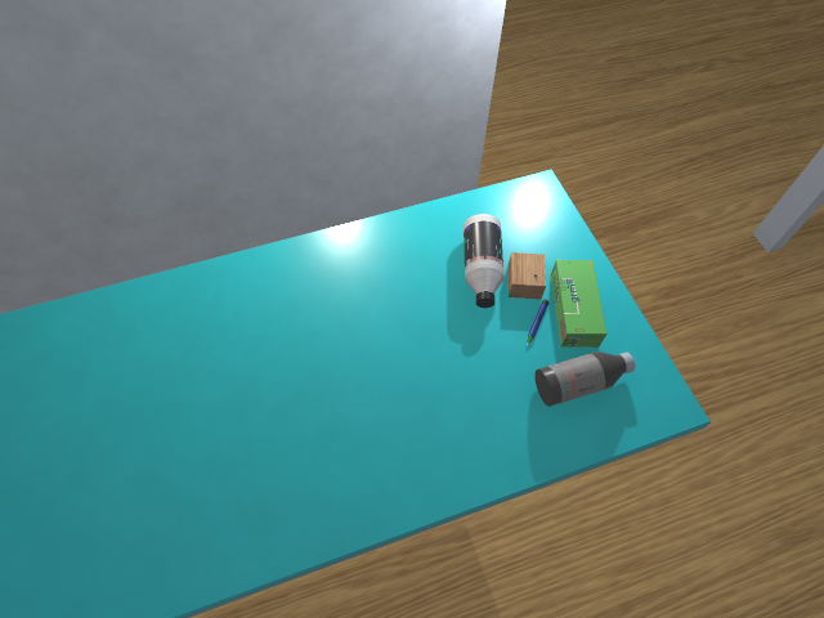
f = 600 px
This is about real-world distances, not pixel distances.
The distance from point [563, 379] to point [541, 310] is 147 millimeters.
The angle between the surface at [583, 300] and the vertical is 90°.
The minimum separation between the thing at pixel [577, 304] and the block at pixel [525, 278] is 18 millimeters.
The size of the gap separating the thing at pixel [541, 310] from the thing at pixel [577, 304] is 10 millimeters.
